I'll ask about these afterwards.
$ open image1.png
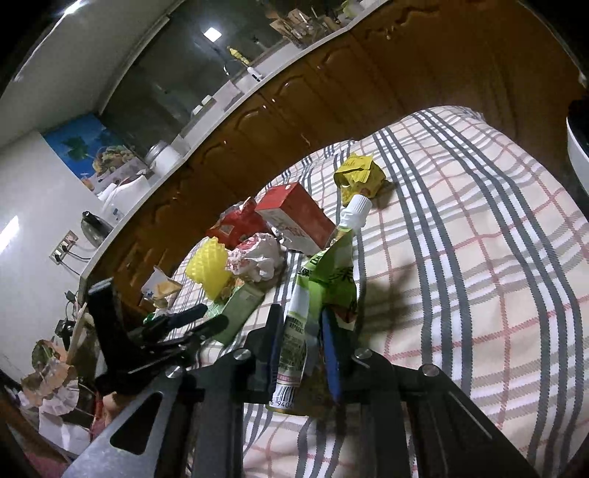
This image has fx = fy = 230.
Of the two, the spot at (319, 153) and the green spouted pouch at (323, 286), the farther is the spot at (319, 153).
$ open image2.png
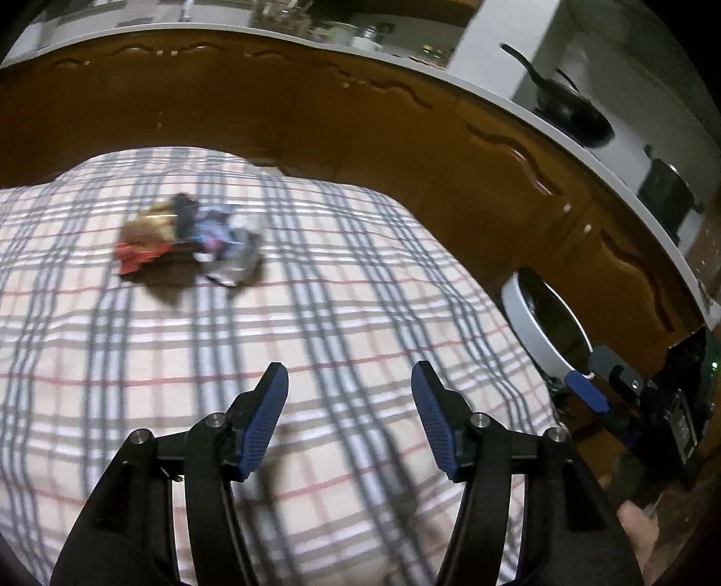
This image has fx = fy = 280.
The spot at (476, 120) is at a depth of 0.589 m.
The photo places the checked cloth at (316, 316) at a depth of 0.214 m.
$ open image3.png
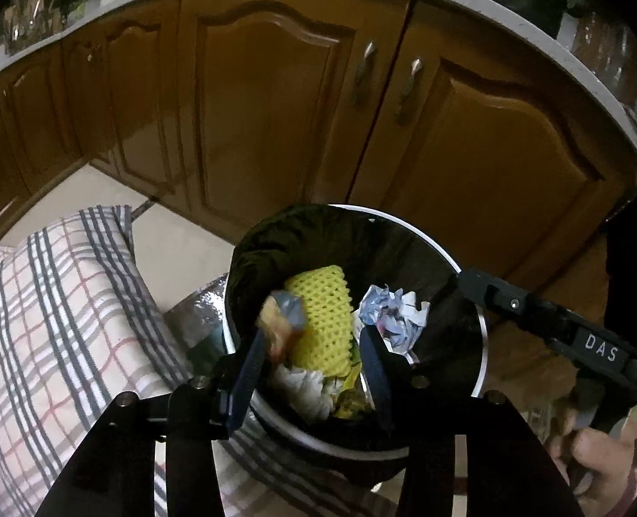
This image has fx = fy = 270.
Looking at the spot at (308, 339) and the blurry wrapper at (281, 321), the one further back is the spot at (308, 339).
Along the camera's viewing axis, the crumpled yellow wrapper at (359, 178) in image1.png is 0.213 m out.
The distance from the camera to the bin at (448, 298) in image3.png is 0.222 m.
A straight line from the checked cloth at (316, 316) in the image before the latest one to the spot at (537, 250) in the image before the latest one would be 0.630 m long.
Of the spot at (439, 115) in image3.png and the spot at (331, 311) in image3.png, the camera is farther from the spot at (439, 115) in image3.png.
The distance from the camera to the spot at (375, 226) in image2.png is 0.335 m.
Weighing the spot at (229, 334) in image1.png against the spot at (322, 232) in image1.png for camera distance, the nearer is the spot at (322, 232) in image1.png.
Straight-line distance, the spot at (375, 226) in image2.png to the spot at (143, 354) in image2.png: 0.283 m.
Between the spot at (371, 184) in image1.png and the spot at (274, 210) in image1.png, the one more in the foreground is the spot at (274, 210) in image1.png.
